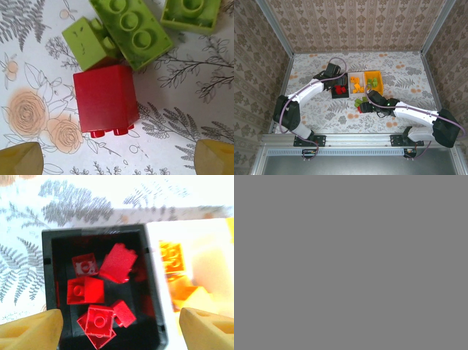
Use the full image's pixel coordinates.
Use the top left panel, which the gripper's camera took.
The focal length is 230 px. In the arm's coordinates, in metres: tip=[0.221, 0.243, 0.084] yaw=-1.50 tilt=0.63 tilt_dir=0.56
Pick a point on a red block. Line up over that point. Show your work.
Red block: at (105, 97)
Where the gripper would land: (150, 124)
Offset right in the picture ≈ -0.021 m
Offset up in the picture ≈ 0.020 m
Picture right, in the arm's axes = (cos(yaw), sin(yaw)) = (cos(-1.50), sin(-1.50)) = (0.071, -0.997)
Picture up, in the arm's axes = (-sin(yaw), cos(yaw)) = (0.997, 0.071)
Move = offset right × picture right + offset up × picture up = -0.021 × (0.071, -0.997) + 0.020 × (0.997, 0.071) = (0.018, 0.022) m
New position = tip + move = (0.221, 0.243) + (0.018, 0.022) = (0.239, 0.265) m
Distance to move = √(0.018² + 0.022²) = 0.028 m
Lined up before the move (within 0.02 m)? 0.028 ≥ 0.02, so no
